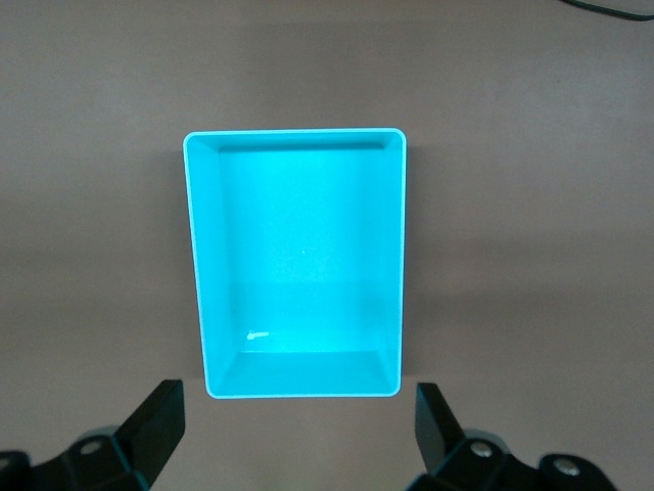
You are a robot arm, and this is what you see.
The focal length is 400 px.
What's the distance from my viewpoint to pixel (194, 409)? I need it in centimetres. 59.3 cm, roughly.
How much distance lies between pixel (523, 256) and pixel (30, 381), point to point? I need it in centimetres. Roughly 73.6 cm in a straight line.
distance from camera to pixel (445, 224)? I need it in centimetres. Depth: 53.3 cm.
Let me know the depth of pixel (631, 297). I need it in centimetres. Somewhere near 55.2 cm.
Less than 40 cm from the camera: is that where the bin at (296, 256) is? no
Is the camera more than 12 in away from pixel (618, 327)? yes
